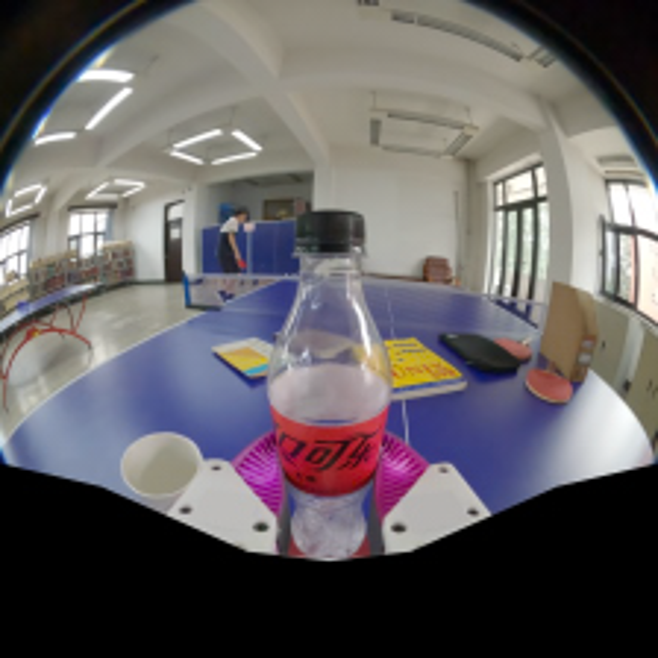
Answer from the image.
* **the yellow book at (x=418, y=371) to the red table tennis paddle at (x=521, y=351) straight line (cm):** 43.2
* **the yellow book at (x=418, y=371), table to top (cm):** 1.7
